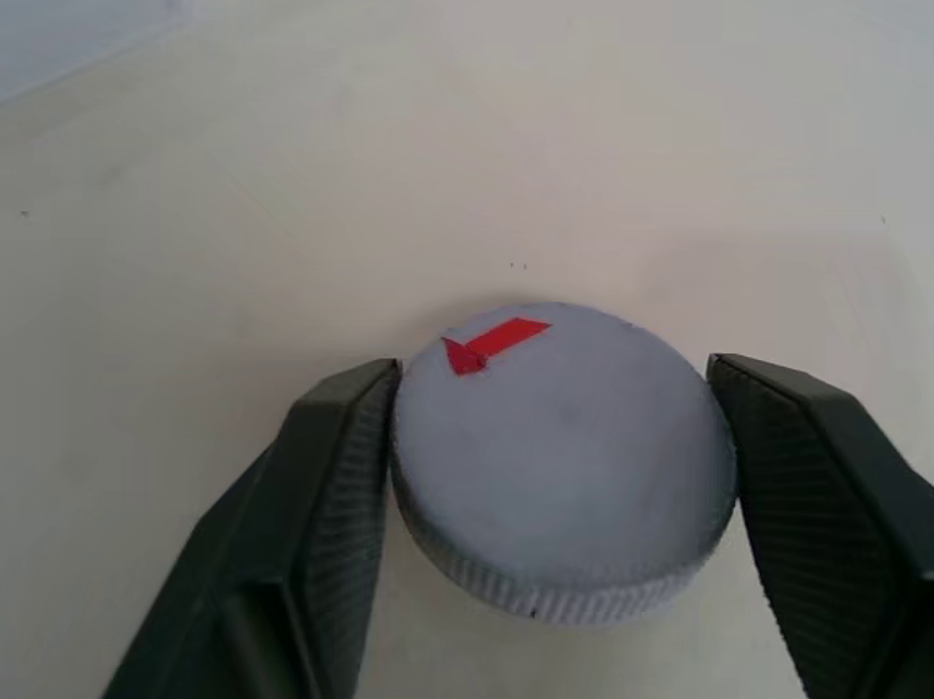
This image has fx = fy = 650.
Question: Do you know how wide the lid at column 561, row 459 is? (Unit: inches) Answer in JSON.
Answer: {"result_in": 1.8}

